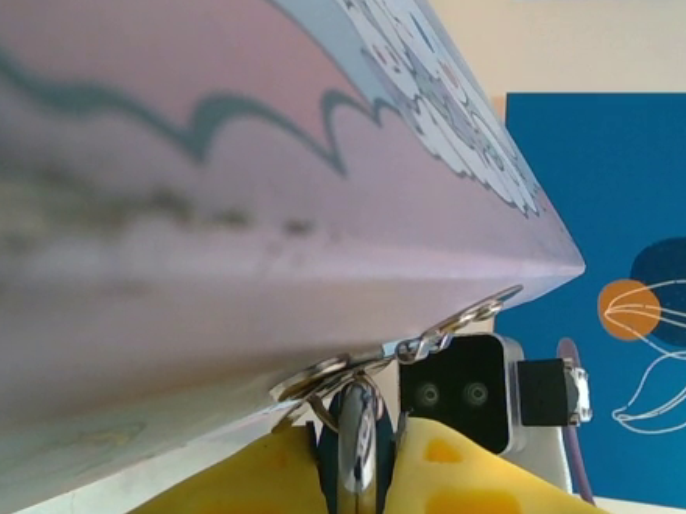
Guess how far the surface at (663, 450) is from the lens. (Unit: centimeters) -> 61.0
What's the depth to the surface at (618, 86), in centimeters? -> 64.8
What's the depth to the surface at (669, 198), in centimeters? -> 62.6
What distance is the surface at (671, 419) from the camera at, in centimeters? -> 61.0
Say whether the surface at (638, 502) is located less than 30 centimetres from the camera that shot this. -> No
Tell me how far it is between the surface at (671, 419) and the surface at (638, 502). (Unit: centimeters) -> 8.8
Could you estimate how far the surface at (604, 287) is from the camera, in centimeters? -> 63.5
